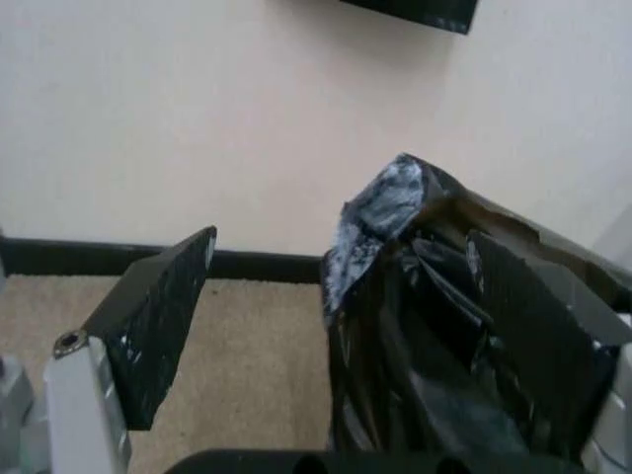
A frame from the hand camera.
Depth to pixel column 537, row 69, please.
22.1 in.
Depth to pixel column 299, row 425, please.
19.2 in.
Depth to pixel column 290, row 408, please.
19.7 in.
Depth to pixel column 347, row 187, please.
23.6 in.
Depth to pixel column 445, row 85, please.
21.5 in.
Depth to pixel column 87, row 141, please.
19.1 in.
